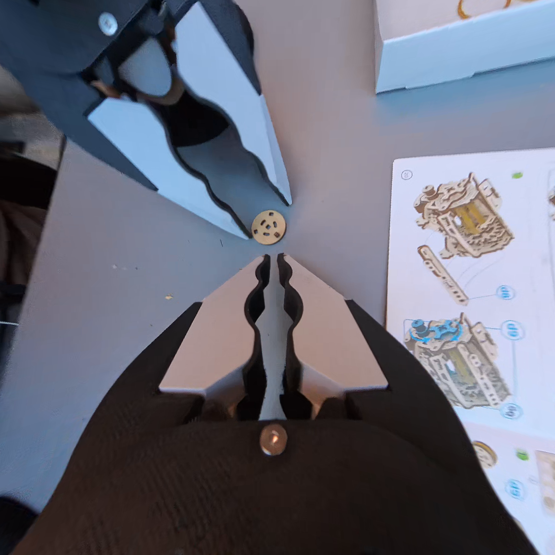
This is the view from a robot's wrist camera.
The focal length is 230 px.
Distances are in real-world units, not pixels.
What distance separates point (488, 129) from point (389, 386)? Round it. 17cm
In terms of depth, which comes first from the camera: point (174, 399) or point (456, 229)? point (174, 399)
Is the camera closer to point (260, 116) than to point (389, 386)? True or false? false
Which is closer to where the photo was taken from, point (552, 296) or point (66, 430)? point (552, 296)
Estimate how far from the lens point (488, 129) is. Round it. 14cm
